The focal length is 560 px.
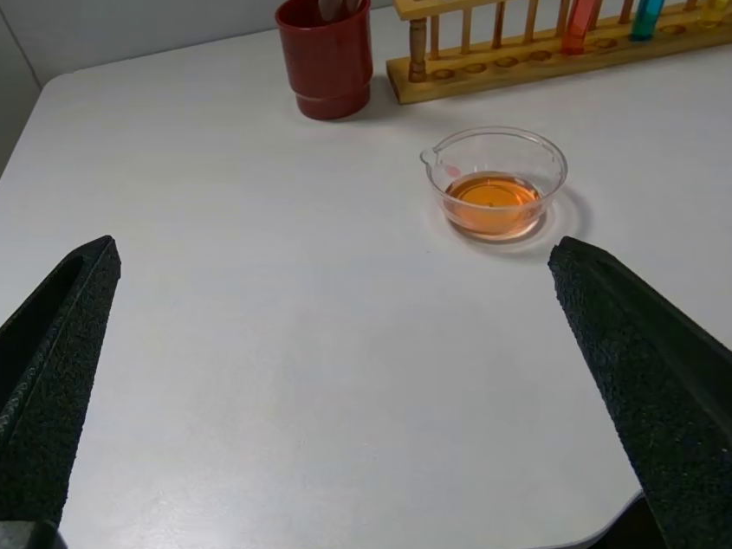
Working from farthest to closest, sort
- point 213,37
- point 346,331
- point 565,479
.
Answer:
point 213,37
point 346,331
point 565,479

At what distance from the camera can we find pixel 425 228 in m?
0.40

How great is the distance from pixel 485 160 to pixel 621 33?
21.3 centimetres

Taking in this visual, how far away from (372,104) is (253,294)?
0.23 m

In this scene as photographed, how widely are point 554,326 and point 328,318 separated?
13.3cm

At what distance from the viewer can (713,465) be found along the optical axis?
0.08 meters

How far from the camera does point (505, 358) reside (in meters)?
0.33

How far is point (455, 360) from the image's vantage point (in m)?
0.33

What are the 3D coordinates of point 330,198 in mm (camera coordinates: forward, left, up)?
(434, 29, 59)

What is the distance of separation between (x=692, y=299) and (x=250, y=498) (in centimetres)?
27.2

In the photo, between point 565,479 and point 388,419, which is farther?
point 388,419

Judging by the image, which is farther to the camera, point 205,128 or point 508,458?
point 205,128

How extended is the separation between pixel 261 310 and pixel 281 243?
0.06 m

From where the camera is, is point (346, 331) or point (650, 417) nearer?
point (650, 417)

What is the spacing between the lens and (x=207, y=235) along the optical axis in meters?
0.42

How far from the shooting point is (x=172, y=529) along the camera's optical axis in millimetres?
270

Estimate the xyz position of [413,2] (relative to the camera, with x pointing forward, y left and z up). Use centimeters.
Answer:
(45.7, -3.7, 22.0)

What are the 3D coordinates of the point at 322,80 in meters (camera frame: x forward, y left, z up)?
(0.483, 0.039, 0.169)

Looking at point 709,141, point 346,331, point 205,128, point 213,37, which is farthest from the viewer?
point 213,37

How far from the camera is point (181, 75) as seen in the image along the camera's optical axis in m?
0.59

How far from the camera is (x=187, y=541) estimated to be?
0.873 feet

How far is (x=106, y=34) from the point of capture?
2.072 feet

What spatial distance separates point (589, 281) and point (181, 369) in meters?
0.28
